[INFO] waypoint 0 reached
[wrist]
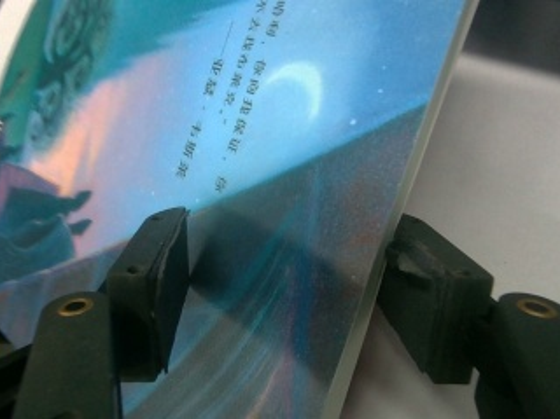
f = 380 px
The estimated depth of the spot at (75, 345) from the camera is 5.7 cm.
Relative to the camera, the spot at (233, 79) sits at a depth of 12.9 cm.
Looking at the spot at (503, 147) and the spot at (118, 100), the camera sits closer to the spot at (503, 147).
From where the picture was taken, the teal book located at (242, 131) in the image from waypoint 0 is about 11.7 cm away.
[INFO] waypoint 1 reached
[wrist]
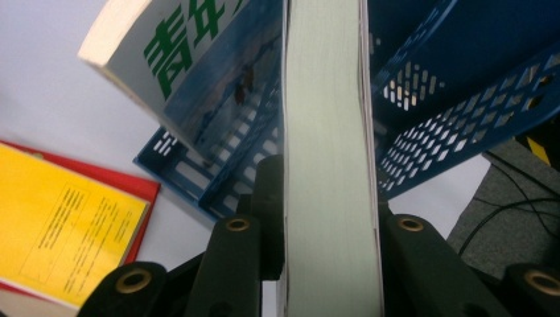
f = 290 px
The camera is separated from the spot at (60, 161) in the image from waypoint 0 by 17.6 cm.
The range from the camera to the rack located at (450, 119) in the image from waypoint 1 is 28.1 cm.
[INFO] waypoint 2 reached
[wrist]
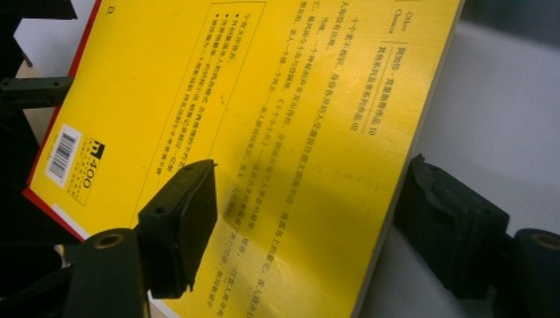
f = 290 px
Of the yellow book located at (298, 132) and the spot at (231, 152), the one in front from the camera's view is the yellow book located at (298, 132).
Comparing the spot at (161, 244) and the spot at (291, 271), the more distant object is the spot at (291, 271).
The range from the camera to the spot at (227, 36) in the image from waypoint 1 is 24.5 cm.
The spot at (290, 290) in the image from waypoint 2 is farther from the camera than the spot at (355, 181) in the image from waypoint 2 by 2.4 cm.
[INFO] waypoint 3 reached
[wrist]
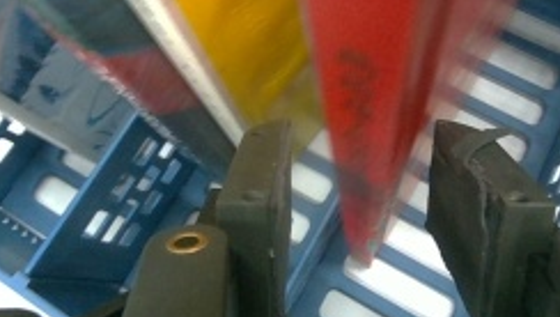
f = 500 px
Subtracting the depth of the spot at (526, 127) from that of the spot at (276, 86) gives -7.7 cm.
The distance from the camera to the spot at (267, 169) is 8.3 cm.
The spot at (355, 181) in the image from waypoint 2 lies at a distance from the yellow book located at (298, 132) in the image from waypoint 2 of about 2.5 cm.
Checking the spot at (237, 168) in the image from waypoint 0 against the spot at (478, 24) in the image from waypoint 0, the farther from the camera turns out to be the spot at (478, 24) in the image from waypoint 0.
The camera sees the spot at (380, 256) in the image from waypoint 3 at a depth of 25.4 cm.
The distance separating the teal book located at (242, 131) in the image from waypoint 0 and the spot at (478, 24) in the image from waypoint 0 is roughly 9.8 cm.
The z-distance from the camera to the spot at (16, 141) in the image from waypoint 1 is 38.5 cm.
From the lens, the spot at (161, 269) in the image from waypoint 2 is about 7.0 cm away.
